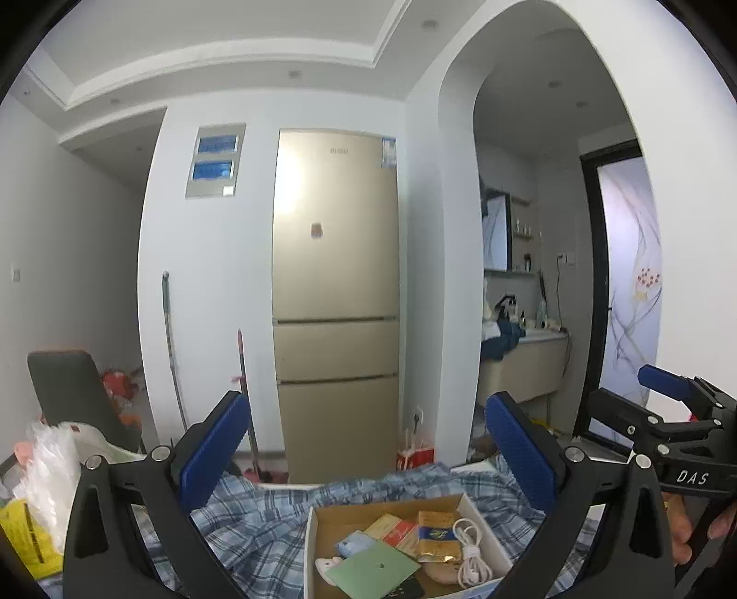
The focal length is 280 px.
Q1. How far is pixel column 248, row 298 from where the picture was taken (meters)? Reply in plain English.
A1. The depth is 1.50 metres.

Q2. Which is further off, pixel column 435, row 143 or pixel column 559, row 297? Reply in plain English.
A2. Pixel column 559, row 297, I'd say.

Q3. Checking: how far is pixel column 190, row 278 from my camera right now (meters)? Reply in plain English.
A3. Approximately 1.40 metres.

